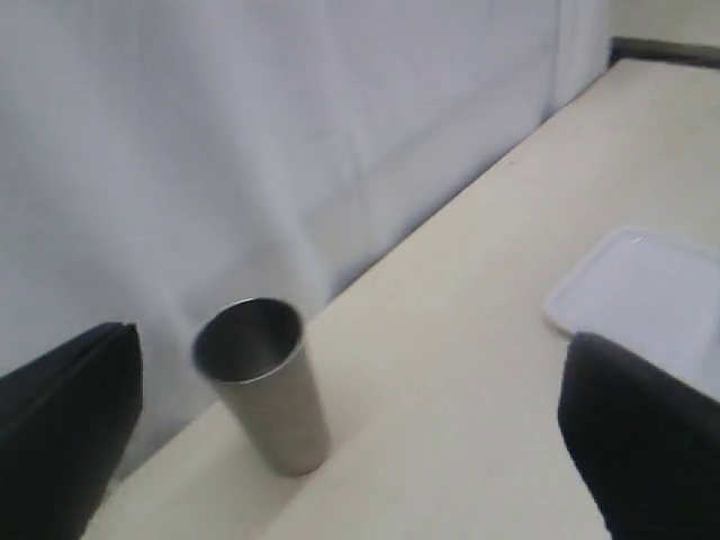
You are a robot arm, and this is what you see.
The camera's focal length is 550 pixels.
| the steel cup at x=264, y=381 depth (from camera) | 0.391 m |
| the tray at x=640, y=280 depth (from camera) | 0.590 m |
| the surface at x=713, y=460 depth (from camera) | 0.073 m |
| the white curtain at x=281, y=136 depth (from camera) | 0.531 m |
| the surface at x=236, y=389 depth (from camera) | 0.390 m |
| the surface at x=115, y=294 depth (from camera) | 0.454 m |
